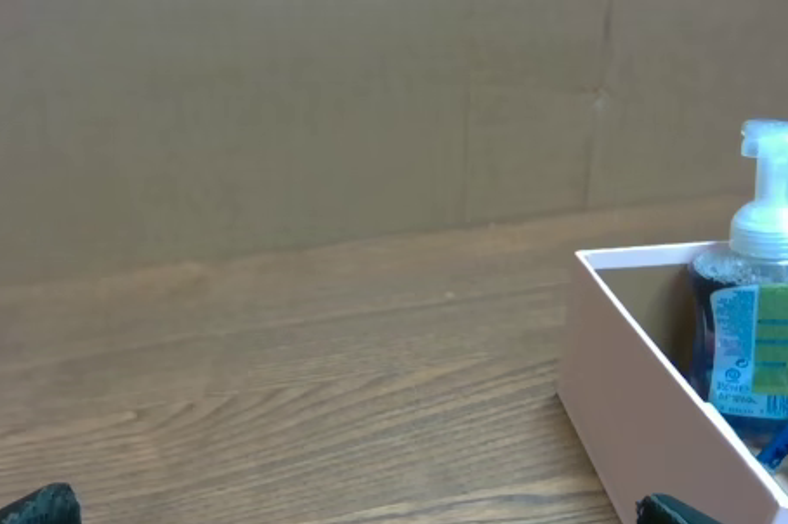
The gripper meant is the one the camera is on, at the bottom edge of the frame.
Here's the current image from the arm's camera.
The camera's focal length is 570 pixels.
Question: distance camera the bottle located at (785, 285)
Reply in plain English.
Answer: The bottle located at (785, 285) appears at a camera distance of 28.1 centimeters.

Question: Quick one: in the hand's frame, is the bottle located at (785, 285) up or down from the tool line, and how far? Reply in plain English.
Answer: The gripper's vertical error to the bottle located at (785, 285), expressed in its own frame, is 3.8 centimeters down.

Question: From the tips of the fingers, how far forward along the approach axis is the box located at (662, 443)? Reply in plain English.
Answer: The axial distance from the jaws to the box located at (662, 443) is 12.1 centimeters.

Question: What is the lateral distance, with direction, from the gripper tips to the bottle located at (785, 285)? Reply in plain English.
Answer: Centering the tool tip on the bottle located at (785, 285) calls for a sideways translation of 21.4 centimeters right.

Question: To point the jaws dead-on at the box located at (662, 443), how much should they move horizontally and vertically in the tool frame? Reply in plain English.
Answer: The sideways and vertical offset from the gripper's axis to the box located at (662, 443) is 13.0 centimeters right and 8.3 centimeters down.

